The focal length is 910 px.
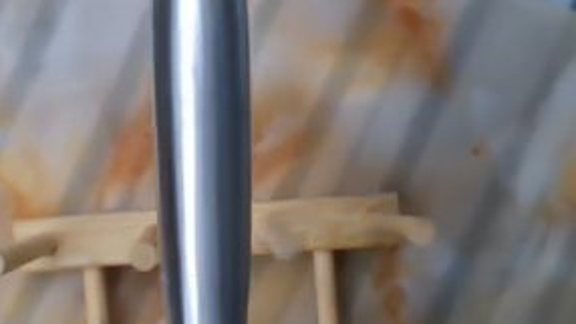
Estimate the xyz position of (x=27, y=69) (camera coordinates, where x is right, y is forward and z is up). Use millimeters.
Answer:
(-107, 371, 38)

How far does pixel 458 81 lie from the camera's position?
38.9 centimetres

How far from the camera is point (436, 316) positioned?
0.388 metres

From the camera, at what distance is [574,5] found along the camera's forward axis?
0.396m

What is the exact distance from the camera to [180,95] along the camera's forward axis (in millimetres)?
150

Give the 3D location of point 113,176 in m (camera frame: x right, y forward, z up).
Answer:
(-0.072, 0.374, -0.006)

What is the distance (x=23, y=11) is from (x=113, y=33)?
0.038m

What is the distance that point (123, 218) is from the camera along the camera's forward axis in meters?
0.362

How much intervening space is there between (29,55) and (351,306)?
0.558 ft

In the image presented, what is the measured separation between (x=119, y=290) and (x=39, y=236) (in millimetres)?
44

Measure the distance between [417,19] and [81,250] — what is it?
168 mm

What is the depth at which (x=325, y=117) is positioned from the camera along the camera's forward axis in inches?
15.11

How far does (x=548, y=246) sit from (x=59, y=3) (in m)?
0.228

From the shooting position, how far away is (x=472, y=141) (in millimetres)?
390

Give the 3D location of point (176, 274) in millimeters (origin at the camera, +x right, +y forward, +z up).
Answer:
(-19, 157, -20)

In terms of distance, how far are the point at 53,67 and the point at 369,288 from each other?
0.161 m

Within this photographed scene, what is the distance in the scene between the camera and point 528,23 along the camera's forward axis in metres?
0.392

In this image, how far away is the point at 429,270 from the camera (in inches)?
15.25
